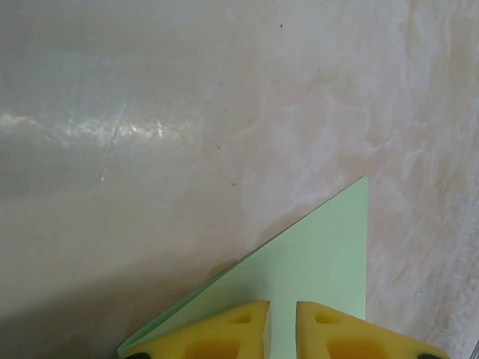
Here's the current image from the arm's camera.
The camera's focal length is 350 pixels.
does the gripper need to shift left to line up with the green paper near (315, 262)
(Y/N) N
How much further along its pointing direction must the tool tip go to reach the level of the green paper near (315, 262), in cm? About 2.5 cm.
